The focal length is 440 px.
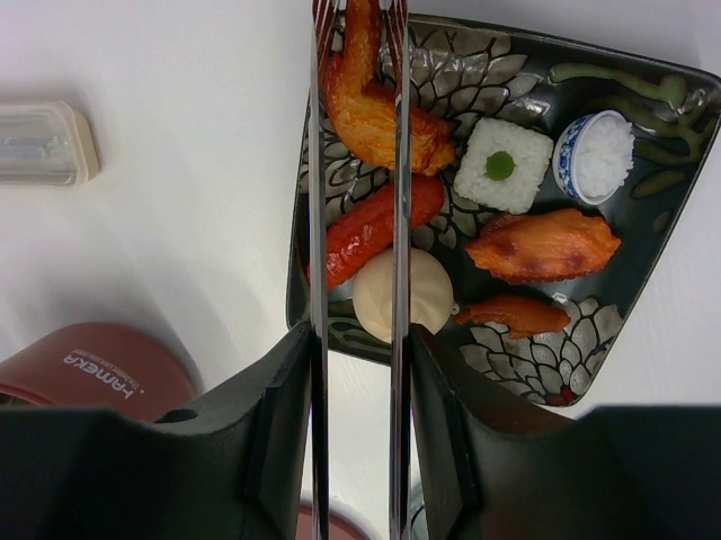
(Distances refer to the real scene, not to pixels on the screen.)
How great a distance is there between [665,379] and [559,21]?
0.725ft

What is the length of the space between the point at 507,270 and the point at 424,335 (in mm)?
132

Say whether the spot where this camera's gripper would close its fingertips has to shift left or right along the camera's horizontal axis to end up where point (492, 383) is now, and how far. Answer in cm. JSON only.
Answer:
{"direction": "right", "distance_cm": 2.9}

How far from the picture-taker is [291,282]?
27.0cm

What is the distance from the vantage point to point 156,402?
301mm

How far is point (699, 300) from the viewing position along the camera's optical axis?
252 mm

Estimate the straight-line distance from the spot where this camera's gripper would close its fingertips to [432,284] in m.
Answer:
0.101

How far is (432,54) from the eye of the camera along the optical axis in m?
0.213

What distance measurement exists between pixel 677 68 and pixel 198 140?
0.826ft

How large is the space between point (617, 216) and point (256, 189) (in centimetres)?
20.6

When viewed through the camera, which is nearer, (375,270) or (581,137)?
(581,137)

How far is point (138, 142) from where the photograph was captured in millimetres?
278

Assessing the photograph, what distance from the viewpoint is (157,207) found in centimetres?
29.4

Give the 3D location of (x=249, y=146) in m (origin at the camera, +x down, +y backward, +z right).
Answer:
(-0.077, -0.266, -0.070)

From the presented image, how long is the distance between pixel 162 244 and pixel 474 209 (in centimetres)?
21.1

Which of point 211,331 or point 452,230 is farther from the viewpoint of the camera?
point 211,331

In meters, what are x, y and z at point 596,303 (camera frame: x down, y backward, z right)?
(0.016, -0.248, 0.131)

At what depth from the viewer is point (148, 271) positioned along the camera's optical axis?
1.039 ft

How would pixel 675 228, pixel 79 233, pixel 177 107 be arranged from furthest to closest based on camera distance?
pixel 79 233 > pixel 177 107 > pixel 675 228

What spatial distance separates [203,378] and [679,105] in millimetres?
349

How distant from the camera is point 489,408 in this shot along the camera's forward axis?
2.99 inches

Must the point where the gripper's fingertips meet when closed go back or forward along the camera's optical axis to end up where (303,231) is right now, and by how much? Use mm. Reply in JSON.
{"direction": "forward", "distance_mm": 108}

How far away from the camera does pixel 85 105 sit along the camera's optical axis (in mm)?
274

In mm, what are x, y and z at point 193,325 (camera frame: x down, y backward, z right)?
(38, -329, -128)

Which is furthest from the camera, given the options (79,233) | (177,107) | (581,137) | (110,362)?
(79,233)

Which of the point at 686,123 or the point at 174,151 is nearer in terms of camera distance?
the point at 686,123

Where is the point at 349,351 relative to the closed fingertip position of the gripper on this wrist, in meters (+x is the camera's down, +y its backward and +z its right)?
(0.030, -0.133, -0.008)
